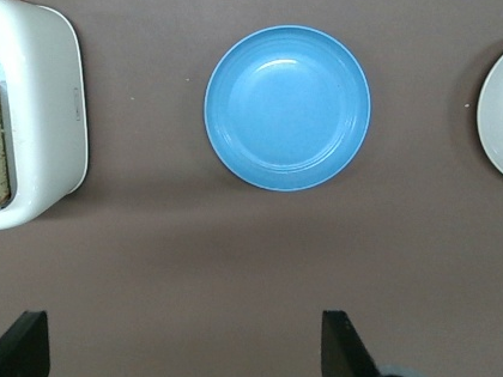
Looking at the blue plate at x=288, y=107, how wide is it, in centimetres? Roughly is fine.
20 centimetres
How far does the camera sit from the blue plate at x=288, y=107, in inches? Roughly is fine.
22 inches
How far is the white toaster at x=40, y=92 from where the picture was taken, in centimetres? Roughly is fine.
43 centimetres
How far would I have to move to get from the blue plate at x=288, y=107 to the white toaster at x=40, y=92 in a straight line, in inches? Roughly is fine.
11 inches
